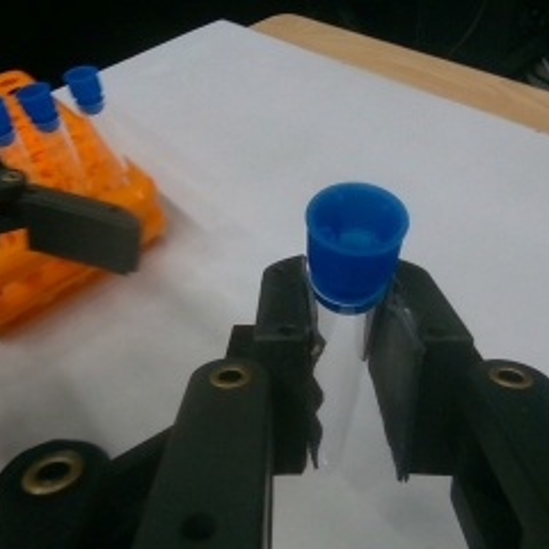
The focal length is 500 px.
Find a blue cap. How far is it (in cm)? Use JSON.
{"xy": [357, 223], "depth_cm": 8.0}
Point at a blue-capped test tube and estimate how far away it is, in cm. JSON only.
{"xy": [35, 97], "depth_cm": 23.1}
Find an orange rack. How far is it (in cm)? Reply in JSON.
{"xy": [30, 280], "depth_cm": 27.4}
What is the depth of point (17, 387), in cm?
25.9
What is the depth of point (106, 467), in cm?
6.0
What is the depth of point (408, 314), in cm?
8.2
